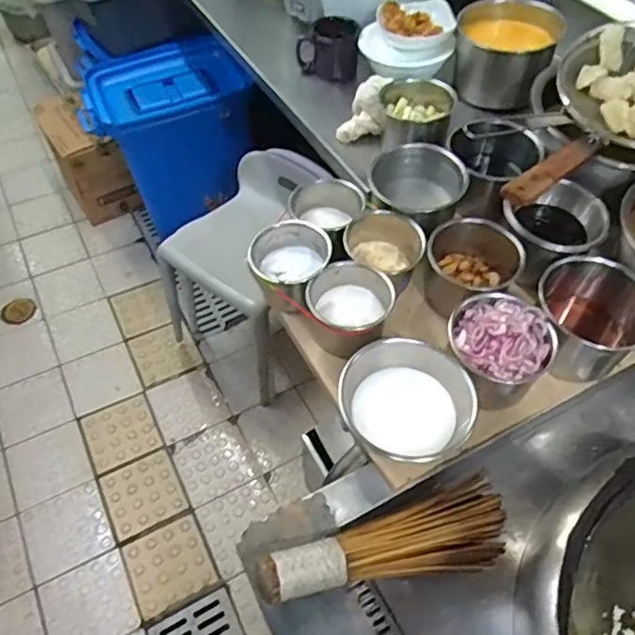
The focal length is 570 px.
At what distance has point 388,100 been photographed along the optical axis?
98.8 cm

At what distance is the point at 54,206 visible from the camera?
197.8 centimetres

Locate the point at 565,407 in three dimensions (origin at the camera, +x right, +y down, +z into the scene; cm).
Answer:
(35.7, 12.9, 82.2)

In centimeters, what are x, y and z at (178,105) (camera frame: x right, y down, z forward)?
(-39.2, -60.0, 162.1)

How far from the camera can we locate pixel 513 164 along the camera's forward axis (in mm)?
944

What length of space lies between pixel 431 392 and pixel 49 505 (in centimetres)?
114.5

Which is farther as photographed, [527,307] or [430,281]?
[430,281]

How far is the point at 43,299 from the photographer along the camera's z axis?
181.4 cm

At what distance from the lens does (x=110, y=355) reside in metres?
1.73

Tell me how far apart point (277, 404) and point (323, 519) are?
3.058 ft

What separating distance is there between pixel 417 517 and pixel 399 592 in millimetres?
108

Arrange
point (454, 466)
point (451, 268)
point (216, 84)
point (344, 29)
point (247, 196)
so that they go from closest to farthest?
1. point (454, 466)
2. point (451, 268)
3. point (344, 29)
4. point (247, 196)
5. point (216, 84)

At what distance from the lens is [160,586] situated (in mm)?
1338

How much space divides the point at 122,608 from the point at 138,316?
0.84 metres

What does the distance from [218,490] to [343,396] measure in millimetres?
879

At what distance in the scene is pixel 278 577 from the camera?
1.969 ft

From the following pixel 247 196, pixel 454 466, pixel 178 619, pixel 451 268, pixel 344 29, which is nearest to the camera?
pixel 454 466

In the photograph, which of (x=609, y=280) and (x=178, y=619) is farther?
(x=178, y=619)

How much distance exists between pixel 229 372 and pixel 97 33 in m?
1.09

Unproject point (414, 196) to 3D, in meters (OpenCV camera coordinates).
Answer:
(0.163, -0.202, 0.959)

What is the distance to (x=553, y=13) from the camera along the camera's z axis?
3.404 ft

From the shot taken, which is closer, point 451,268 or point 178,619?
point 451,268

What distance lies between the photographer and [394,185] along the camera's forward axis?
945 millimetres
